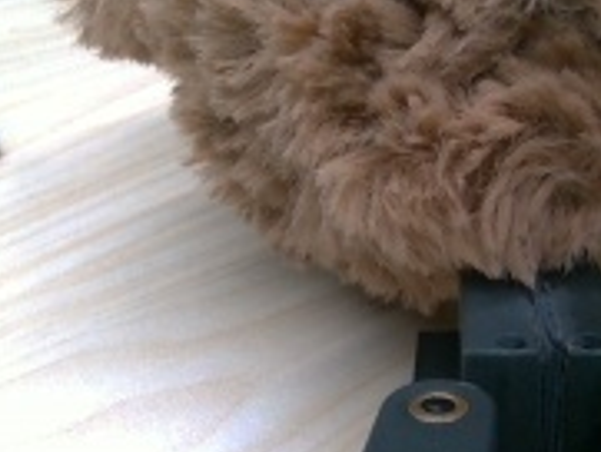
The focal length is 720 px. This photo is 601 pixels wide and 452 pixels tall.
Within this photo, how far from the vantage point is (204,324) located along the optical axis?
163 mm

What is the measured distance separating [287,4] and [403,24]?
0.053ft

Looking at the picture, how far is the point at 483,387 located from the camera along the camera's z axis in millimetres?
76

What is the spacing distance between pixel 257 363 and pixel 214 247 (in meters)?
0.038

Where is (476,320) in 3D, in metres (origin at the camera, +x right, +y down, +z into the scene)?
(0.021, 0.011, 0.083)

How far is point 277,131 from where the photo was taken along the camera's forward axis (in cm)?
10.6

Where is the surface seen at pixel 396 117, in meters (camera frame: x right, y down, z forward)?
(0.012, -0.014, 0.091)

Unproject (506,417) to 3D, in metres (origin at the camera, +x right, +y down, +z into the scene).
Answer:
(0.022, 0.021, 0.076)

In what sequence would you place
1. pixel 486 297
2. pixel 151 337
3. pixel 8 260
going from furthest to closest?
1. pixel 8 260
2. pixel 151 337
3. pixel 486 297

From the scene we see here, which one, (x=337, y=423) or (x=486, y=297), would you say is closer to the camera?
(x=486, y=297)

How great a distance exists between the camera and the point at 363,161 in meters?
0.094

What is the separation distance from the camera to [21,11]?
0.294 metres

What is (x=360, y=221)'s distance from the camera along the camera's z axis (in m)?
0.095

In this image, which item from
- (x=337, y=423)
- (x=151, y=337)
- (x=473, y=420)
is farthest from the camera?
(x=151, y=337)

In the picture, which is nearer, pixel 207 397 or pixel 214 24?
pixel 214 24

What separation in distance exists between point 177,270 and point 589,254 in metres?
0.109

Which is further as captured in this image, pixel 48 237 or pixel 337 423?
pixel 48 237

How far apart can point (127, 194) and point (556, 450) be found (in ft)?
0.487

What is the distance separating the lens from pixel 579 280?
0.087 metres

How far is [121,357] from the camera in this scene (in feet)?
0.522

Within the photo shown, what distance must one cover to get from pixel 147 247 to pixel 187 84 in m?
0.063

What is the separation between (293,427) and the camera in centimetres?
14.0
